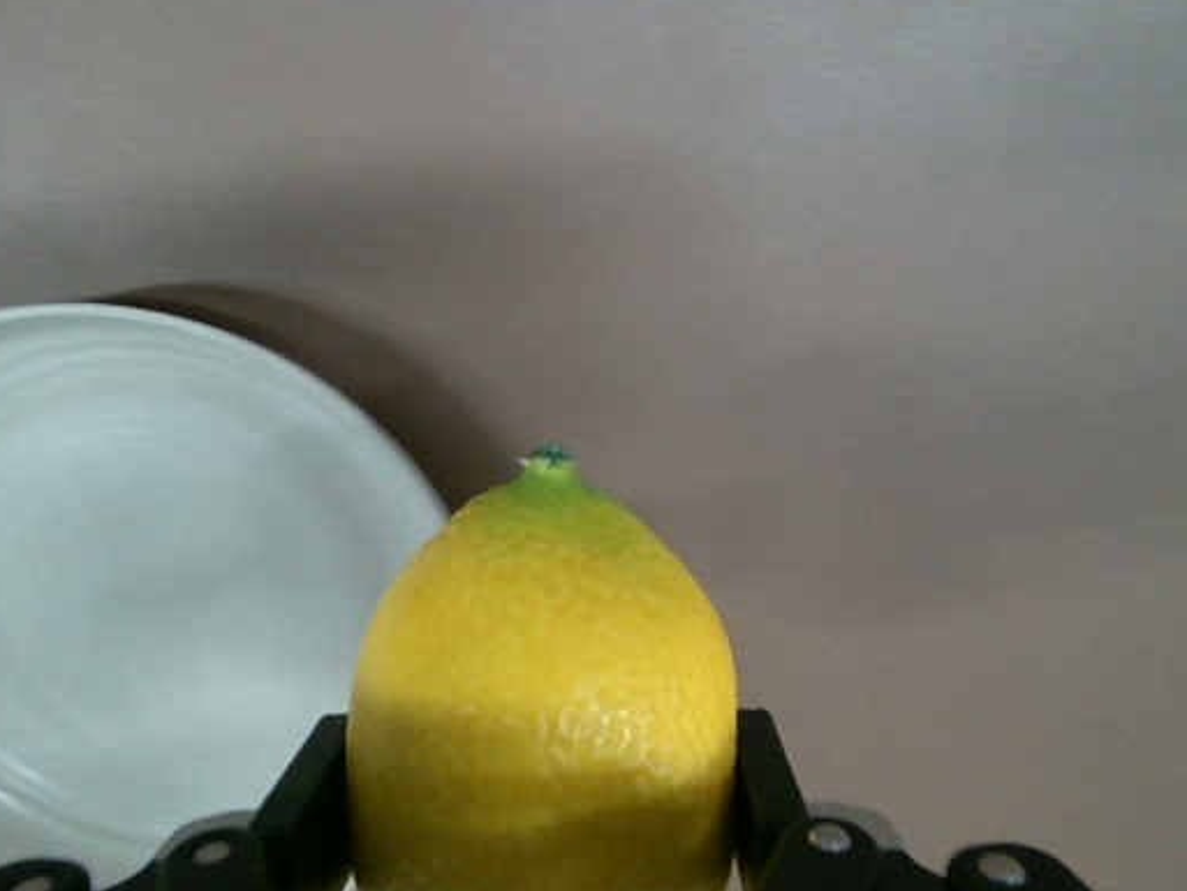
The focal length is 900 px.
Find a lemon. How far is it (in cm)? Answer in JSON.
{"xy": [544, 713], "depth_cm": 11.6}
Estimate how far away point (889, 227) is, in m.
0.239
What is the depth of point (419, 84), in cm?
22.6
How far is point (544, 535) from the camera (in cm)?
13.3
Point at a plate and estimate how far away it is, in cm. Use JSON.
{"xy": [139, 531], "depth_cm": 25.7}
